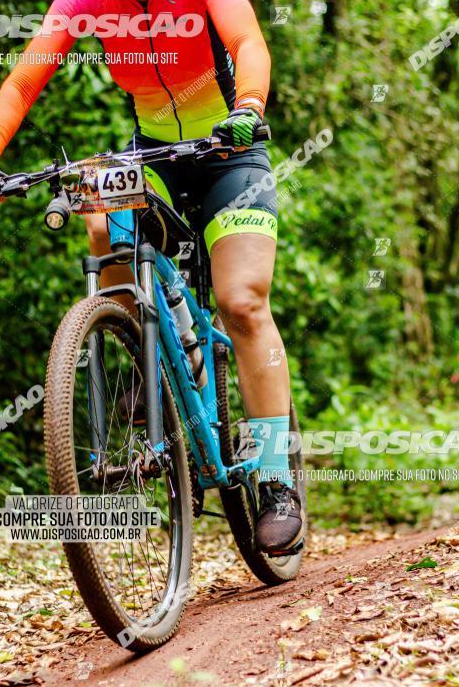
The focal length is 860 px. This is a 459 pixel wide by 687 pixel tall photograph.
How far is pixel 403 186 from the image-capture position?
414 inches

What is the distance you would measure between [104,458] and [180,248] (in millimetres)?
994

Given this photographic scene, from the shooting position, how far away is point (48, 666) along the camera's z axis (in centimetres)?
281

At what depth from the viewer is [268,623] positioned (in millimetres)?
2917

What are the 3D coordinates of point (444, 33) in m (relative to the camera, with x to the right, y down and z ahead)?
(2.07, -2.99, 8.14)

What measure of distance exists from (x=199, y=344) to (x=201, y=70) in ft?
3.59

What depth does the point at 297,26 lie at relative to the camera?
313 inches

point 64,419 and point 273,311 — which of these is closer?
point 64,419

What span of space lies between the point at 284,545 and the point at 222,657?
76cm

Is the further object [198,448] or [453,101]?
[453,101]

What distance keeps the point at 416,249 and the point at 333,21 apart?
4.33 m

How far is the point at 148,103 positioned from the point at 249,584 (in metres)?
2.21

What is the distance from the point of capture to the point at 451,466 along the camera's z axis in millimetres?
7661

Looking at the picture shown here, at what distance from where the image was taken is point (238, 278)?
3.17 m

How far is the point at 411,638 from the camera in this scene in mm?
2502

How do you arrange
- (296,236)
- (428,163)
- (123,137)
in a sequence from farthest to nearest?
1. (428,163)
2. (296,236)
3. (123,137)

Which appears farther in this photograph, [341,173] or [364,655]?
[341,173]

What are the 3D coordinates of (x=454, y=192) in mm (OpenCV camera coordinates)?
(3283, -2211, 12432)

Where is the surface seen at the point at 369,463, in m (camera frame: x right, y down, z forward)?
(1.19, 1.02, 7.33)

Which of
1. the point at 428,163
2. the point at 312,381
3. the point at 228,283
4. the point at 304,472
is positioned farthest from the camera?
the point at 428,163

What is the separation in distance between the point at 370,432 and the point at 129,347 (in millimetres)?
4896

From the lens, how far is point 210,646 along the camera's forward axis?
2.71m

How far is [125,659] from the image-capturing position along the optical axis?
2.71 meters
